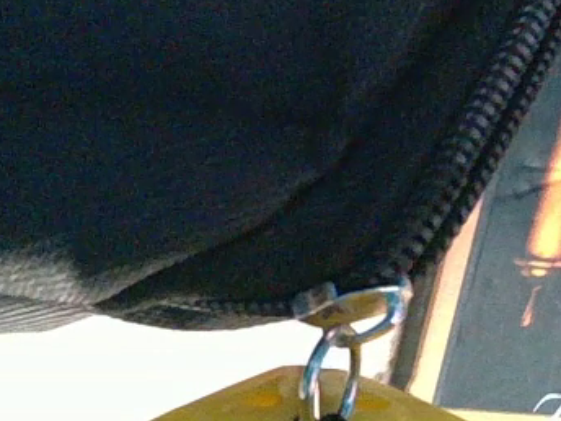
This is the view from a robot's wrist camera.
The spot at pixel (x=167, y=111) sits 4.8 in from the camera.
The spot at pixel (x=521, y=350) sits 6.4 in from the camera.
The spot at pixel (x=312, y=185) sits 4.6 in from the camera.
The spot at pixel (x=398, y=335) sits 6.5 in from the camera.
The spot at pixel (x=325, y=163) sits 4.7 in from the camera.
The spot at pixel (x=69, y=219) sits 4.2 in from the camera.
